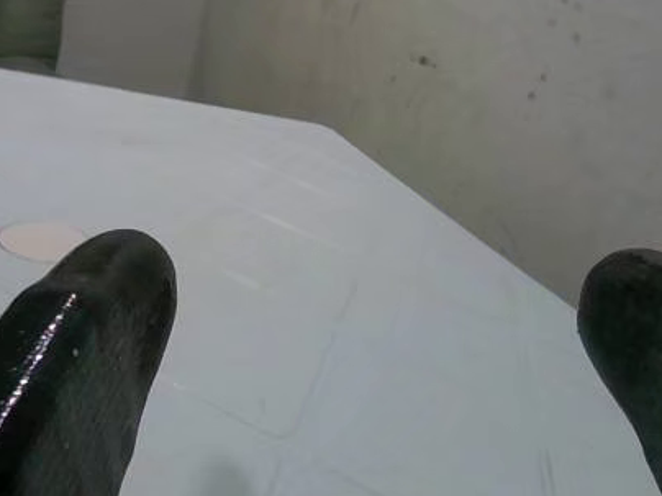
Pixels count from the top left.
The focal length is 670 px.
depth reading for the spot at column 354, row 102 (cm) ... 102.3
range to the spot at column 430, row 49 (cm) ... 88.6
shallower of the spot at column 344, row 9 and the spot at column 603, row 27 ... spot at column 603, row 27
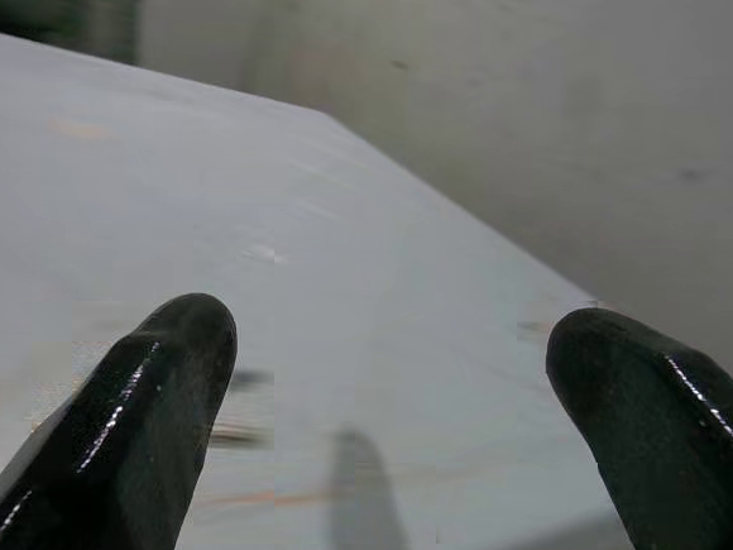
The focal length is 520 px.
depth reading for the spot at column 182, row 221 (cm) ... 32.0
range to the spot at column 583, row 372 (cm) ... 9.1
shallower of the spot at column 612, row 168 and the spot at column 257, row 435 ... spot at column 257, row 435
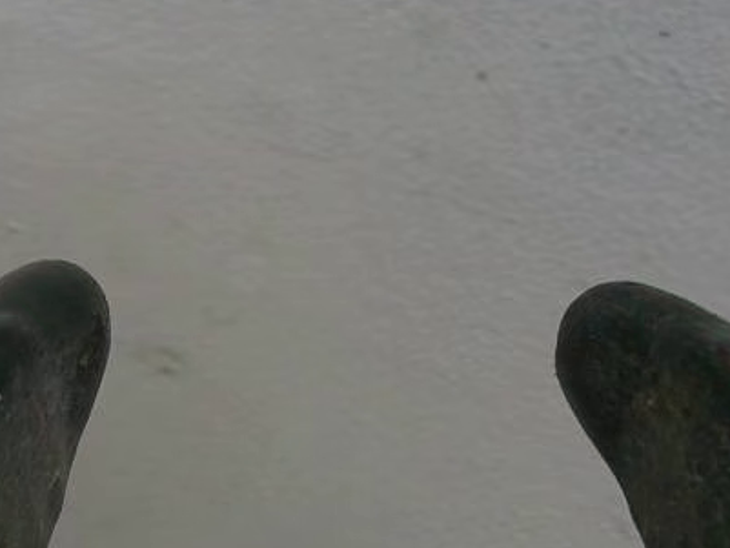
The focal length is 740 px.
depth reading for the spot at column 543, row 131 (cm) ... 23.7
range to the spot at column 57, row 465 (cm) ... 8.1
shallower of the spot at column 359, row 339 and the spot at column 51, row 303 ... spot at column 51, row 303
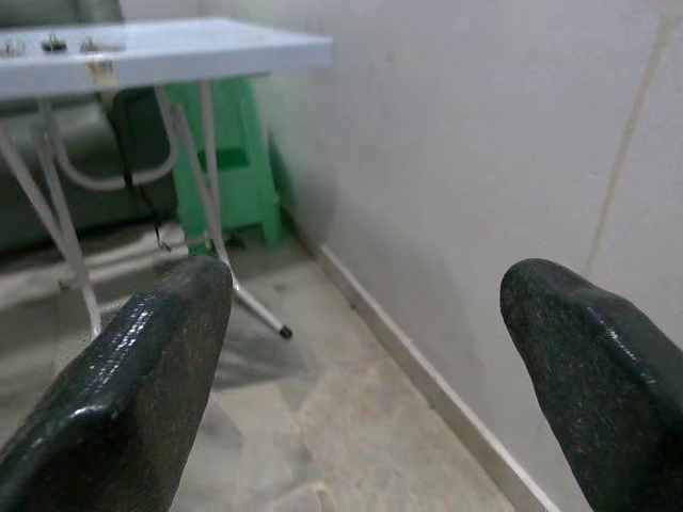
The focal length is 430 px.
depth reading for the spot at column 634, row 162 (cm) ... 51.1
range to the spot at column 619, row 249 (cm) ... 54.9
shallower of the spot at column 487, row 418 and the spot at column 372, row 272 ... spot at column 487, row 418
